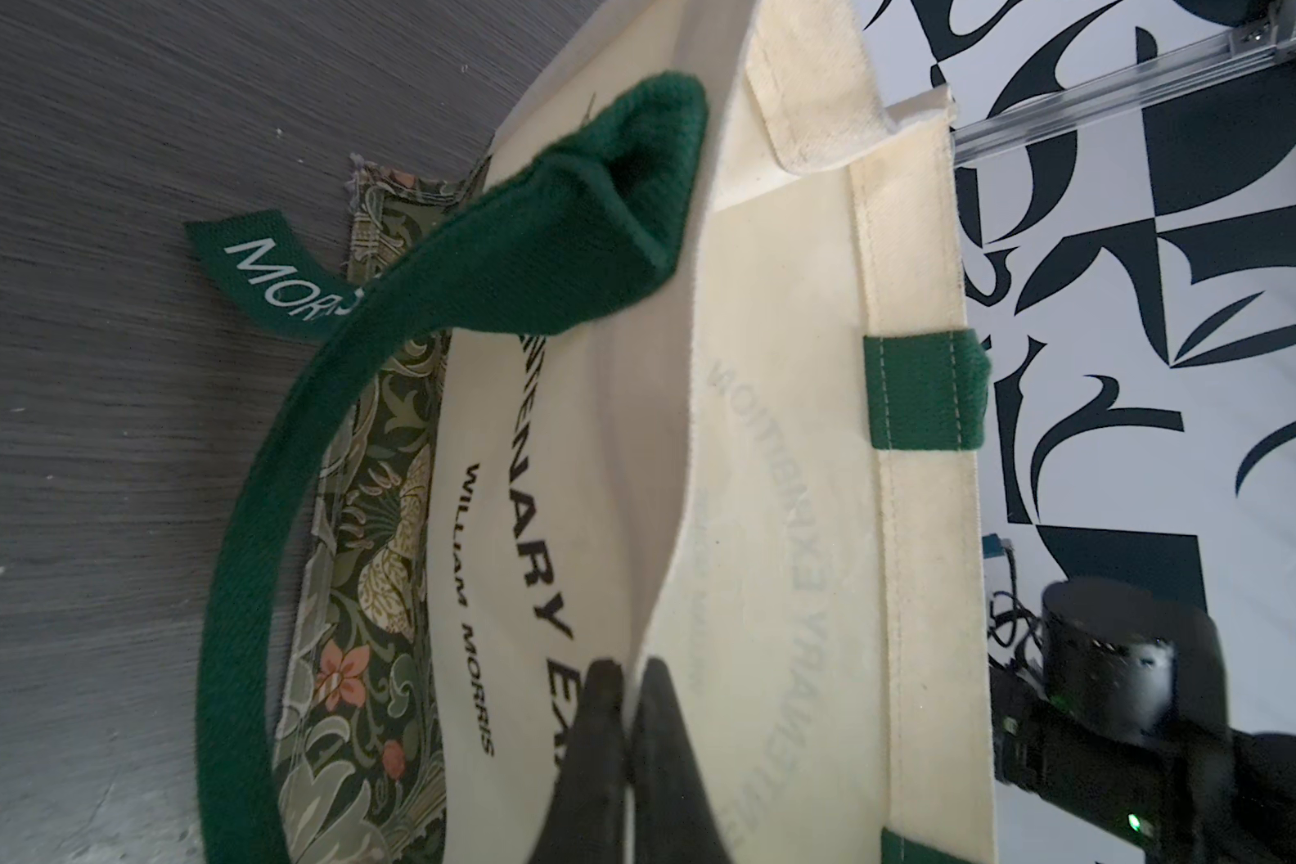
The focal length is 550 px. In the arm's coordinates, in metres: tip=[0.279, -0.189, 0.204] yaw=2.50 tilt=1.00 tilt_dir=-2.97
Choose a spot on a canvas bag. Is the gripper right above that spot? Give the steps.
Canvas bag: pixel (763, 546)
Spot straight below the gripper: (263, 587)
Offset right in the image ≈ 0.141 m
Offset up in the image ≈ 0.015 m
Image right, in the arm's axes = (cos(yaw), sin(yaw)) = (cos(2.50), sin(2.50)) = (-0.801, 0.598)
Image up, in the arm's axes = (-sin(yaw), cos(yaw)) = (-0.598, -0.801)
Move = offset right × image right + offset up × image up = 0.141 × (-0.801, 0.598) + 0.015 × (-0.598, -0.801) = (-0.122, 0.072) m
Target = tip + move = (0.279, -0.189) + (-0.122, 0.072) = (0.157, -0.117) m
Distance to move = √((-0.122)² + 0.072²) = 0.142 m
Lined up (within 0.02 m)? 0.142 ≥ 0.02, so no
